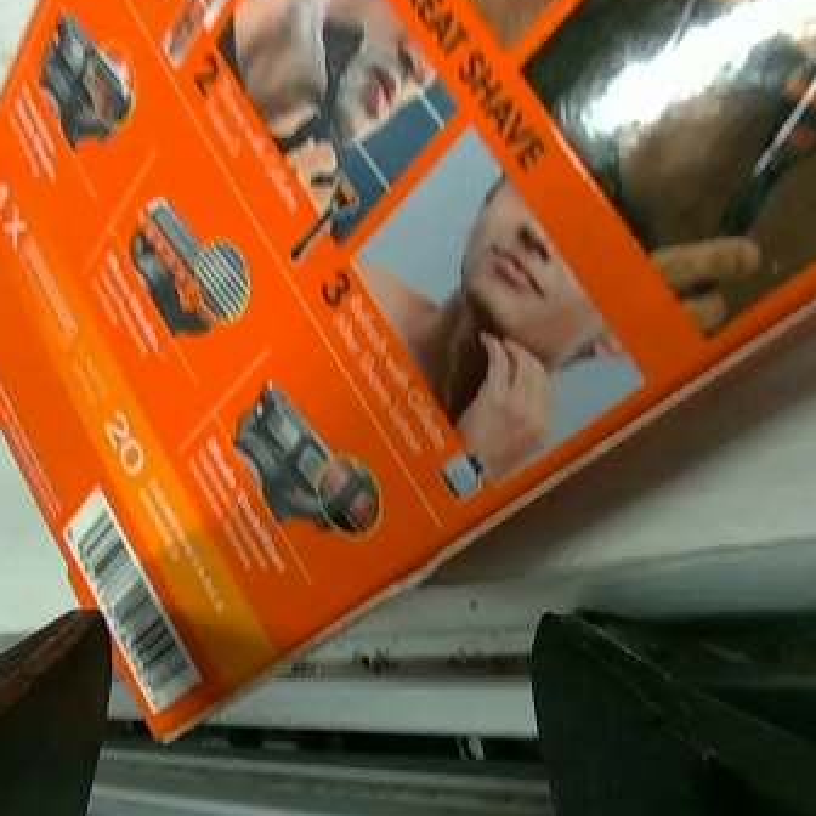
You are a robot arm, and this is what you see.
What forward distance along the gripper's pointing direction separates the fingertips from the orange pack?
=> approx. 0.5 inches
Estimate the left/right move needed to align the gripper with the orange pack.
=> right: 0.2 inches
